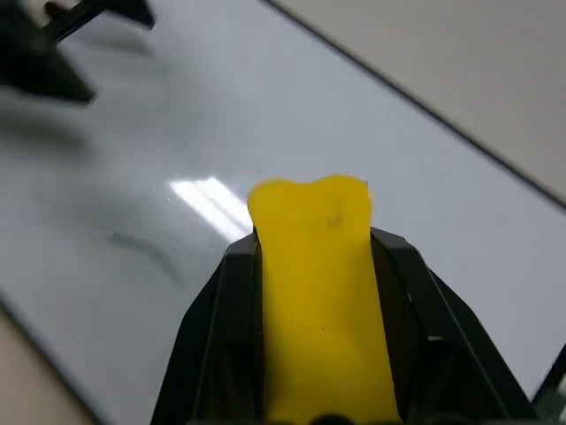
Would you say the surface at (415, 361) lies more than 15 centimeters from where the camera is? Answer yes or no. No.
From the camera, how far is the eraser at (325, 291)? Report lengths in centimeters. Roughly 8.5 centimeters.
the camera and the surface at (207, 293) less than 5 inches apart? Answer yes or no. Yes.
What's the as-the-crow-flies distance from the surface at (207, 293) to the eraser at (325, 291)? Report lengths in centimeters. Roughly 2.9 centimeters.
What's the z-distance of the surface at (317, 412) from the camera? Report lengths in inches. Roughly 2.8 inches.
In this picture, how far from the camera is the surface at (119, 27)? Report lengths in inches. Roughly 7.3 inches.
